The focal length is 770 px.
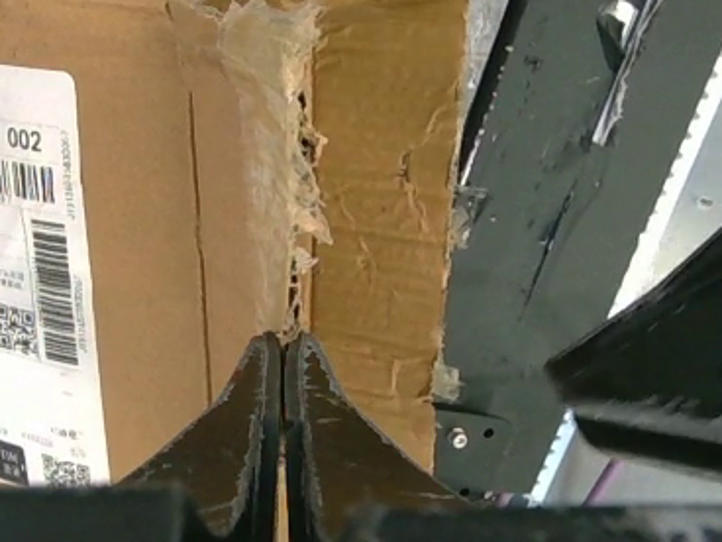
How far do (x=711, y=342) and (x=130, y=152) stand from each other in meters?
0.129

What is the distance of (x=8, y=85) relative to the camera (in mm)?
173

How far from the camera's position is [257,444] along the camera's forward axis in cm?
9.0

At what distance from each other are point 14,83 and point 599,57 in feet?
0.965

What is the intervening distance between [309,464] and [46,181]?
128mm

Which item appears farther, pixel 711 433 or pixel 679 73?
pixel 679 73

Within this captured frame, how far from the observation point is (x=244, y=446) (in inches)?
3.52

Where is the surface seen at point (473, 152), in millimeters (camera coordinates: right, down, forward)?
(55, -58, 383)

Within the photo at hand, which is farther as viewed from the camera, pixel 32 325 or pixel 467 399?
pixel 467 399

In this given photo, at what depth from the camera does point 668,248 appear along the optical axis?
1.446ft

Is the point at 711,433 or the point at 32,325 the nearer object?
the point at 711,433

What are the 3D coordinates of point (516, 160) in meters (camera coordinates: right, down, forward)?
(0.077, -0.056, 0.391)

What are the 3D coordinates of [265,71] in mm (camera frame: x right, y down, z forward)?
(-16, -34, 130)

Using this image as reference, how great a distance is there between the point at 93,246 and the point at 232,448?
0.379ft

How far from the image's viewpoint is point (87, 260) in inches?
7.49

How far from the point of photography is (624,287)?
441 millimetres

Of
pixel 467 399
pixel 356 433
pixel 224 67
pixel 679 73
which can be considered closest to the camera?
pixel 356 433

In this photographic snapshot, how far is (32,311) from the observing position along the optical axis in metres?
0.200

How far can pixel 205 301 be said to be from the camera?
0.185 metres

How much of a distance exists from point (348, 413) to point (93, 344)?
0.398ft

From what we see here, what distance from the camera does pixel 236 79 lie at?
14.4 centimetres

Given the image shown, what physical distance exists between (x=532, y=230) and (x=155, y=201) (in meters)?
0.269

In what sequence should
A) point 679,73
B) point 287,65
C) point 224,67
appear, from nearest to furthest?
point 287,65 → point 224,67 → point 679,73
